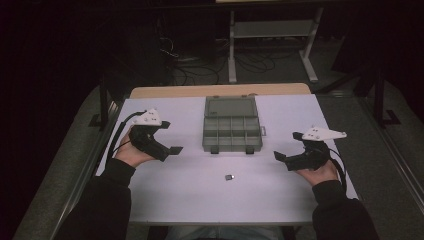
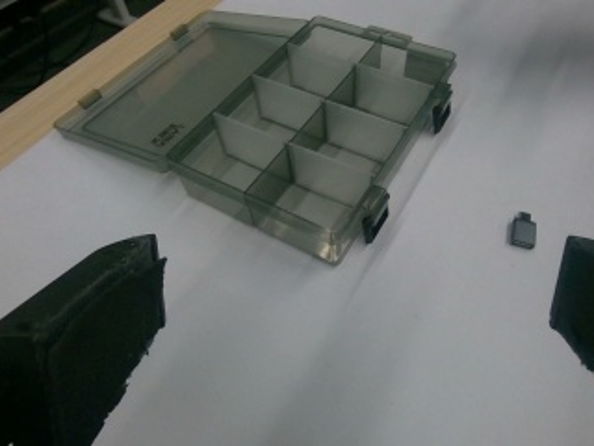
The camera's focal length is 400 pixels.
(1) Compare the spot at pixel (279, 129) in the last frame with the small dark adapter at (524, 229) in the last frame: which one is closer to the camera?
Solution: the small dark adapter at (524, 229) in the last frame
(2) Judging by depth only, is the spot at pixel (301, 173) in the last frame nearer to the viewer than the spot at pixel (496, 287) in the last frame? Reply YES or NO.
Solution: NO
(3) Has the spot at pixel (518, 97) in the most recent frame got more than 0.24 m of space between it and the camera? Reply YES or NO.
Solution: YES
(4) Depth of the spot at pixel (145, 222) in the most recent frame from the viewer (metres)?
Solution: 0.293 m
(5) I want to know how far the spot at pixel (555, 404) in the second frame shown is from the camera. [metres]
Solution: 0.203 m
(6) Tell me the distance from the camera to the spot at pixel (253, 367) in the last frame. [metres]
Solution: 0.229 m
